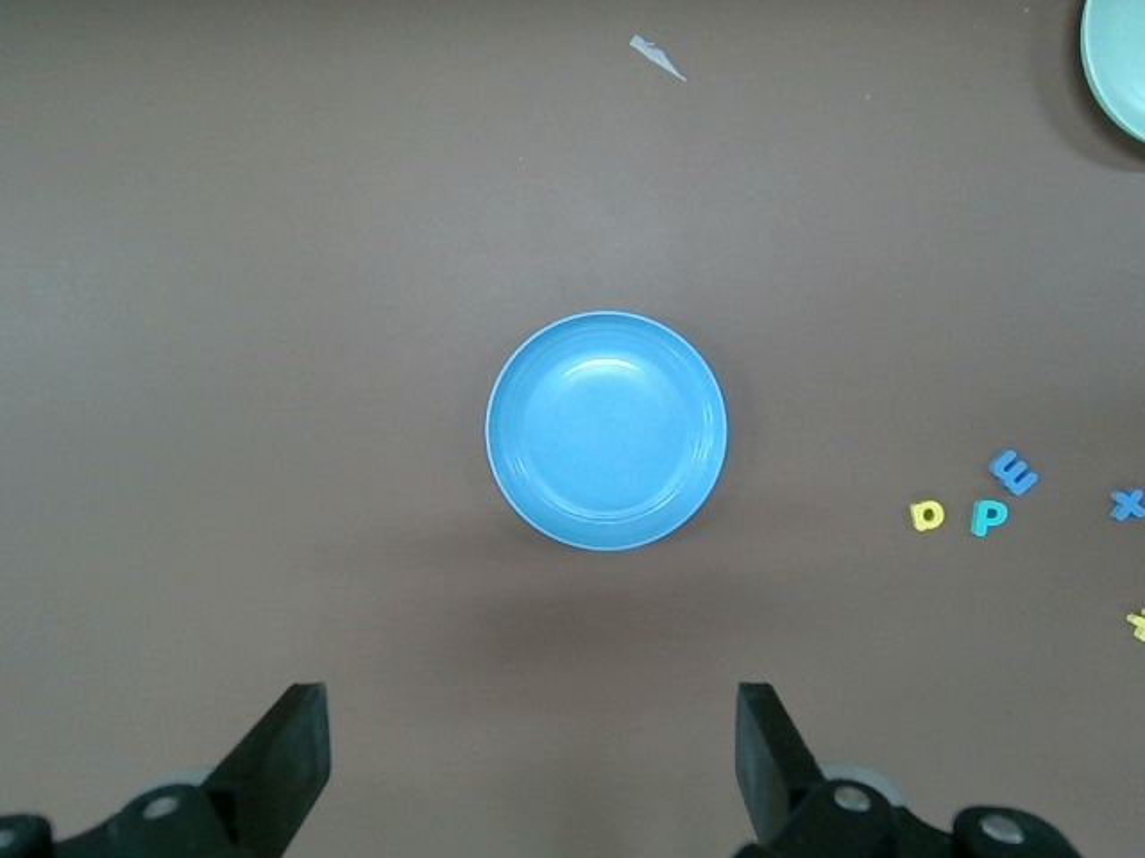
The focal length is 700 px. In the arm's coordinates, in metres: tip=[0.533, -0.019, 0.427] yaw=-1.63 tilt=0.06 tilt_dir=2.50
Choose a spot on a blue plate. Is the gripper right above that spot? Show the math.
Blue plate: pixel (607, 431)
Where the gripper would land: (584, 439)
Offset right in the image ≈ 0.020 m
Offset up in the image ≈ 0.006 m
Image right, in the arm's axes = (cos(yaw), sin(yaw)) = (cos(-1.63), sin(-1.63)) = (-0.059, -0.998)
Image up, in the arm's axes = (-sin(yaw), cos(yaw)) = (0.998, -0.059)
Move = offset right × image right + offset up × image up = 0.020 × (-0.059, -0.998) + 0.006 × (0.998, -0.059) = (0.005, -0.020) m
Target = tip + move = (0.533, -0.019) + (0.005, -0.020) = (0.538, -0.039) m
Distance to move = √(0.005² + (-0.020)²) = 0.021 m
Lined up (within 0.02 m)? 0.021 ≥ 0.02, so no
